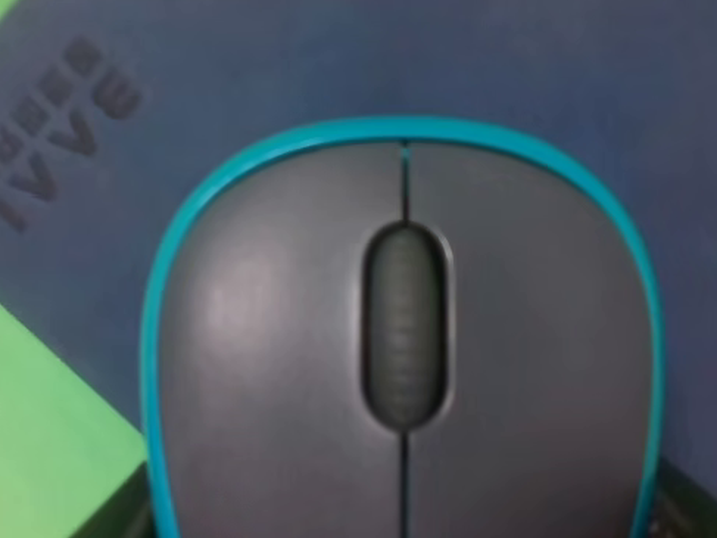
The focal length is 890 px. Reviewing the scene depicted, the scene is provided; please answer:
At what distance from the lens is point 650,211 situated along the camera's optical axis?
19.0cm

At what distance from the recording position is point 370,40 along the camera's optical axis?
0.607 ft

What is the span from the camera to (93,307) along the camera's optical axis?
19.7 centimetres

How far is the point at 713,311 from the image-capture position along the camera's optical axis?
0.632 ft

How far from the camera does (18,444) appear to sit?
0.720ft

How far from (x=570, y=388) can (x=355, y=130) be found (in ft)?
0.129

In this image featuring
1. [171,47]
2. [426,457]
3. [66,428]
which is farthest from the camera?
[66,428]

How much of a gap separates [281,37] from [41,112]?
54 millimetres

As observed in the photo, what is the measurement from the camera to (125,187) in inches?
7.58

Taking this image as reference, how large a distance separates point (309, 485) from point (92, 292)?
114 mm

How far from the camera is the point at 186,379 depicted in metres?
0.101

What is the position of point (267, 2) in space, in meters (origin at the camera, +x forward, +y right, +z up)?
(0.186, -0.019, 0.055)

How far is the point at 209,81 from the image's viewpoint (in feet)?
0.618

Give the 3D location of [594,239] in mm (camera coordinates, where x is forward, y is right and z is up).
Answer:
(106, 28, 3)

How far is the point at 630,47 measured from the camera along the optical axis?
0.609 feet

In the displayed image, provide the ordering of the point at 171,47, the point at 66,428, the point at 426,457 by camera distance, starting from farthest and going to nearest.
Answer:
the point at 66,428 → the point at 171,47 → the point at 426,457

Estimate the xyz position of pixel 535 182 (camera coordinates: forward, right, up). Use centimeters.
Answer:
(10.7, 2.1, 1.0)

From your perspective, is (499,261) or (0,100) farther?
(0,100)

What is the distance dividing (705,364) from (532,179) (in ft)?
0.353

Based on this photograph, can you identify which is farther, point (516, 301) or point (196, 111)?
point (196, 111)

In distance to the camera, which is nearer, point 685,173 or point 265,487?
point 265,487

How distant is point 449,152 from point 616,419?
1.42 inches

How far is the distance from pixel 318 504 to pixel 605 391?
0.035 m
